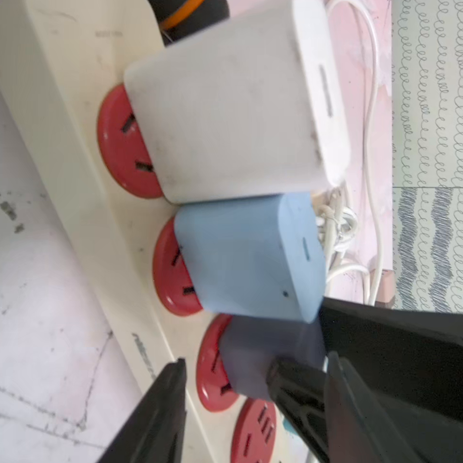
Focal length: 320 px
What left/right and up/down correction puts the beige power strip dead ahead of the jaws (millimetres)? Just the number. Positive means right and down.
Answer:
[-53, -86]
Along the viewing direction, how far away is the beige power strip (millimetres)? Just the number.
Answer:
90
